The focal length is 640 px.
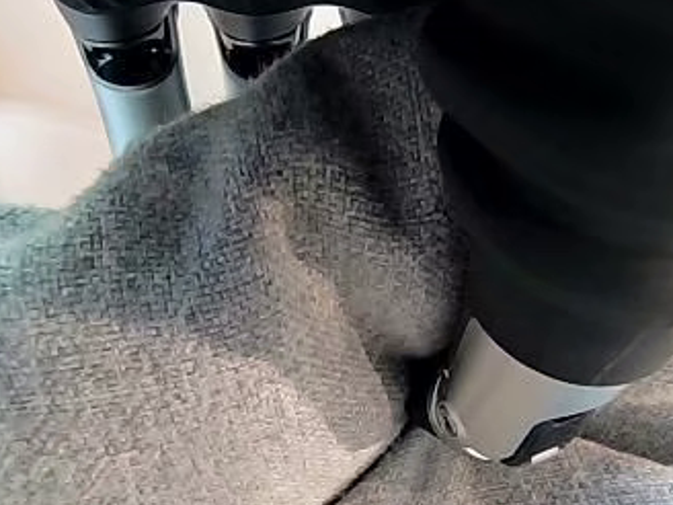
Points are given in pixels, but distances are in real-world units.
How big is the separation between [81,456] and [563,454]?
69 millimetres

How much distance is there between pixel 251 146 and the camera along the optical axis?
0.244 ft

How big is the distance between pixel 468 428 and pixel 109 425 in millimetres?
47

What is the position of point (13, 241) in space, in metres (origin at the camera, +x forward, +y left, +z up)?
(0.070, 0.036, 0.001)

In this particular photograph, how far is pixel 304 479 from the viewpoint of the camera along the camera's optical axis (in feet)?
0.27

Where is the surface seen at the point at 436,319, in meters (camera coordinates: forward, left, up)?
(0.079, -0.012, -0.008)

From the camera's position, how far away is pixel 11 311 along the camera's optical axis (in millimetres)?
68

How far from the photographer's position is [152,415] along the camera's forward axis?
6.9 centimetres

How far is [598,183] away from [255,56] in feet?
0.30

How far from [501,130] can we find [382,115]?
0.063 ft

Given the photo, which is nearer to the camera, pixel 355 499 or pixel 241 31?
pixel 355 499

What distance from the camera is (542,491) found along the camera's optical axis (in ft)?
0.30

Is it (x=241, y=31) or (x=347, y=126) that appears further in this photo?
(x=241, y=31)

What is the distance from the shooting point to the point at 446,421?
0.292ft

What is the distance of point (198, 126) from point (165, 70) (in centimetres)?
5.9

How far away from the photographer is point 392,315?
0.08 metres

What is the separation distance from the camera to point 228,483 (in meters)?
0.08

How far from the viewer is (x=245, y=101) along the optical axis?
7.9 centimetres

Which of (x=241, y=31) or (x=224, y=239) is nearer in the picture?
(x=224, y=239)

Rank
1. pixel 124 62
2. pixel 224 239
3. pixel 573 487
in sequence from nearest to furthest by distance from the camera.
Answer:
pixel 224 239 < pixel 573 487 < pixel 124 62

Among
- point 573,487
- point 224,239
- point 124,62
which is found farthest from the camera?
point 124,62

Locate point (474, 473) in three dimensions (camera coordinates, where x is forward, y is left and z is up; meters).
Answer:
(0.094, -0.021, -0.033)

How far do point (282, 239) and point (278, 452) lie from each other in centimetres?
2.7
